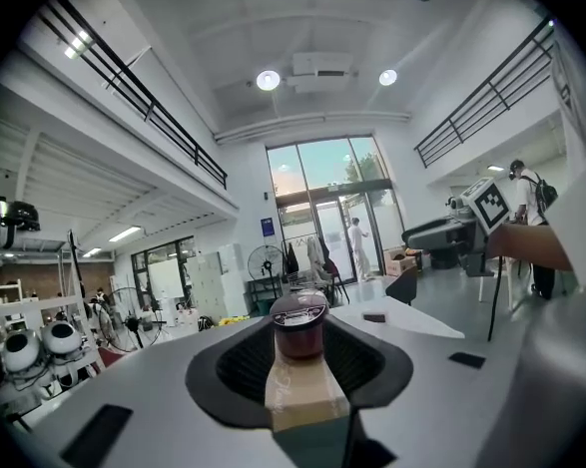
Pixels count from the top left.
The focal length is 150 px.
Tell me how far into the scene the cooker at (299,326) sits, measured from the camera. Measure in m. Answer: 0.48
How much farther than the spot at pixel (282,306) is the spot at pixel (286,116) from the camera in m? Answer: 3.30
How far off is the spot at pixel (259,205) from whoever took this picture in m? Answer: 3.92
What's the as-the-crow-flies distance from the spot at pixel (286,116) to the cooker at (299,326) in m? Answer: 5.18
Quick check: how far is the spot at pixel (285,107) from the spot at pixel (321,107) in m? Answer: 1.12
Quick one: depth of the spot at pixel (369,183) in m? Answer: 4.14
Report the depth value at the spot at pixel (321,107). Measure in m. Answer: 3.87
